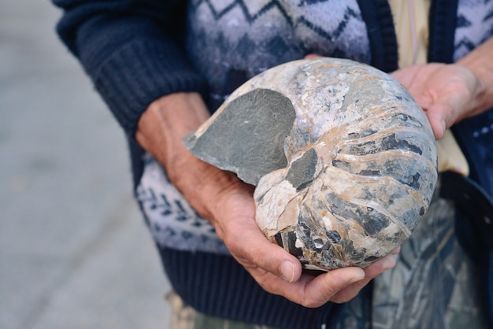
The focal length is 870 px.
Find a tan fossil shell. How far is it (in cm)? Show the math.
Location: (326, 159)
Edge pixels: (227, 100), (423, 213)
Size in pixels = √((423 − 227)² + (213 − 100)²) = 226 px
True size ≈ 18.5 cm
Distance from the camera = focal length × true size / size in pixels = 870 × 18.5 / 226 = 71.2 cm
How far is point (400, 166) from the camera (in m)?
0.684
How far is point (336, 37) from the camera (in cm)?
81.5
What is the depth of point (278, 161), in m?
0.755
